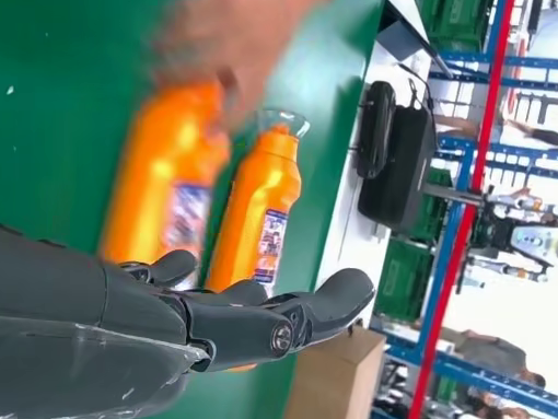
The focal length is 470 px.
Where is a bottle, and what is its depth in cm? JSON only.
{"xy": [268, 179], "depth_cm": 52.2}
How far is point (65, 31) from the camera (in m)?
0.327
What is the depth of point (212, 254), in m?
0.536
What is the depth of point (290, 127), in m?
0.552
